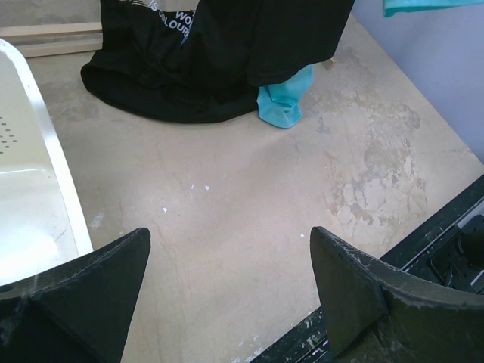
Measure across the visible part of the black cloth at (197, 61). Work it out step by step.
Real size ≈ 34.9 cm
Edges: (90, 61), (318, 61)
Size in pixels = 318 − 90 = 228 px
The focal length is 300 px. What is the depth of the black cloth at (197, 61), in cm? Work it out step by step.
Depth = focal length × real size ÷ size in pixels = 300 × 34.9 ÷ 228 = 45.9 cm
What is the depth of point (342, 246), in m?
0.113
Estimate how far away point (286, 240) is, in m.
0.450
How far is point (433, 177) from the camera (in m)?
0.614
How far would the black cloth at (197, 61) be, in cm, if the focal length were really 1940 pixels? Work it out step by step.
Depth = focal length × real size ÷ size in pixels = 1940 × 34.9 ÷ 228 = 297.0 cm
